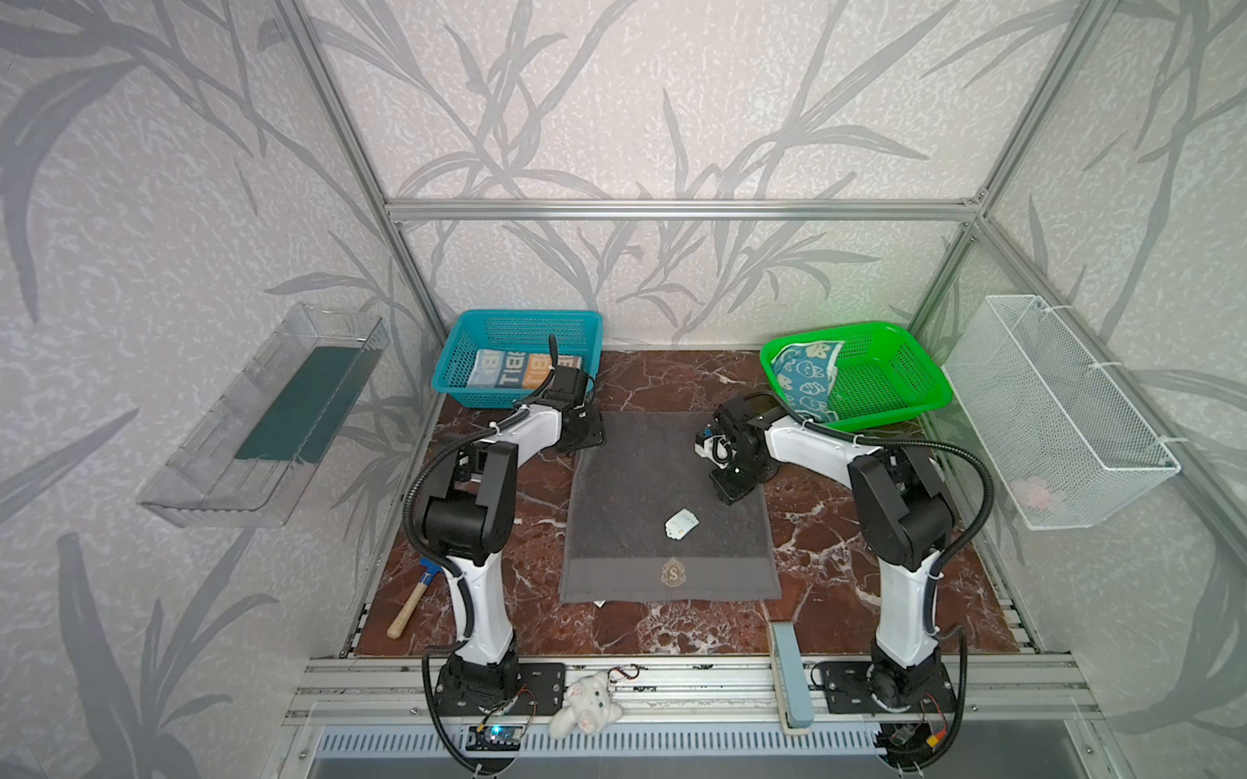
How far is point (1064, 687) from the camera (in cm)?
77.0
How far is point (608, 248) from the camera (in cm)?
105.9
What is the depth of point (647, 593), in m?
0.843
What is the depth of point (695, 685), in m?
0.770
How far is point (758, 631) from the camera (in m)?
0.811
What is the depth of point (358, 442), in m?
0.916
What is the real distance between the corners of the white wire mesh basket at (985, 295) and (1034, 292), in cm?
9.1
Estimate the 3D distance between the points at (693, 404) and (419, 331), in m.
0.679
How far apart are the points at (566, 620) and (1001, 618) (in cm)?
75.2
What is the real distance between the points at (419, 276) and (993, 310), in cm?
113.0
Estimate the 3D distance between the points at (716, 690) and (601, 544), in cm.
30.6
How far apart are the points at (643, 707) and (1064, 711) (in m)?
0.653
